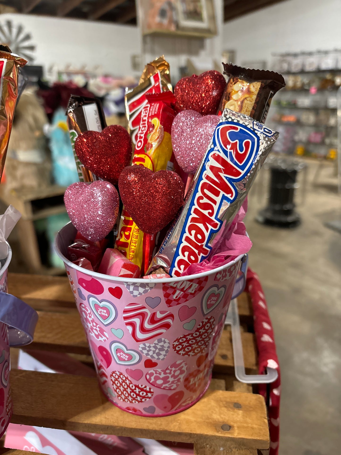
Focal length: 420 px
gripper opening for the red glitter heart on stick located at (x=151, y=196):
0.044 m
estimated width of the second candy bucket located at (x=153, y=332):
0.132 m
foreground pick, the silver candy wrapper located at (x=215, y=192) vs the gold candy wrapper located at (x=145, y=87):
the silver candy wrapper
